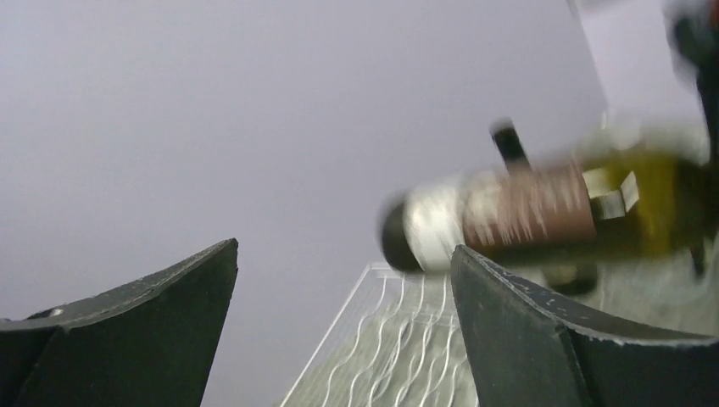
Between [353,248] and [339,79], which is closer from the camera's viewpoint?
[339,79]

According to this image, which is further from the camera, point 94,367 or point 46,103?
point 46,103

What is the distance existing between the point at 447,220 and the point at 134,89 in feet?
1.749

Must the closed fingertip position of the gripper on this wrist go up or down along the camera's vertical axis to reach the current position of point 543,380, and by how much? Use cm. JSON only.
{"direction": "down", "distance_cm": 2.0}

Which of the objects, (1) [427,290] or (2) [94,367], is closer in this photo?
(2) [94,367]

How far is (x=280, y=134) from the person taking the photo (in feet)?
2.084

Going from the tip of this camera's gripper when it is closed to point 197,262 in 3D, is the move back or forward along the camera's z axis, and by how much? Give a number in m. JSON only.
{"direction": "back", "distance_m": 0.037}

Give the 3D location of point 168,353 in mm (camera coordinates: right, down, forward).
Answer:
(-49, 38, 93)

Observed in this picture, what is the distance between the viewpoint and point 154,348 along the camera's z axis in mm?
86

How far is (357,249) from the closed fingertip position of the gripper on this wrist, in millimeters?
589

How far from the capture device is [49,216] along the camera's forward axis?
56.0cm

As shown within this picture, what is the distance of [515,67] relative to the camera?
0.749m

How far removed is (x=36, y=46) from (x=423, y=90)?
0.607 m

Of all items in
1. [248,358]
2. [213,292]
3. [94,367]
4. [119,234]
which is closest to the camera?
[94,367]

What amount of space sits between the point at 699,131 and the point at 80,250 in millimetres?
1085

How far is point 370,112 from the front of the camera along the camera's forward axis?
676 mm

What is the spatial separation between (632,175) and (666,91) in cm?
73.6

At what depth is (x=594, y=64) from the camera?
81.1cm

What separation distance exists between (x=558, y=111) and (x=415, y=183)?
0.375 m

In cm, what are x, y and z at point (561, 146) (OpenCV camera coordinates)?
(46.8, -13.7, 83.7)

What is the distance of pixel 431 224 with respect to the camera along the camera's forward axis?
0.915 feet

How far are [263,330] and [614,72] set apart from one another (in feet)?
3.017

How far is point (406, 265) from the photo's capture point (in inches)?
11.86

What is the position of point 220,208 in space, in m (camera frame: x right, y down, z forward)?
(-0.240, 0.004, 0.633)

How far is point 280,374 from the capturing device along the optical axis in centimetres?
74.4

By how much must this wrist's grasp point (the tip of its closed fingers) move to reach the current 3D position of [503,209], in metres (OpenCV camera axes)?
(0.101, -0.015, 0.090)

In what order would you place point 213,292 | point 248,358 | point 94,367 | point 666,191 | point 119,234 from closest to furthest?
1. point 94,367
2. point 213,292
3. point 666,191
4. point 119,234
5. point 248,358
